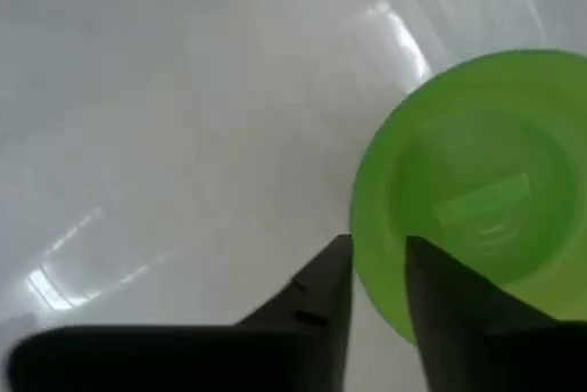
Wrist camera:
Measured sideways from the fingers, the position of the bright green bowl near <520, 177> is 7.4 cm to the right.
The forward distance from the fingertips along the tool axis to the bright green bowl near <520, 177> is 6.6 cm.
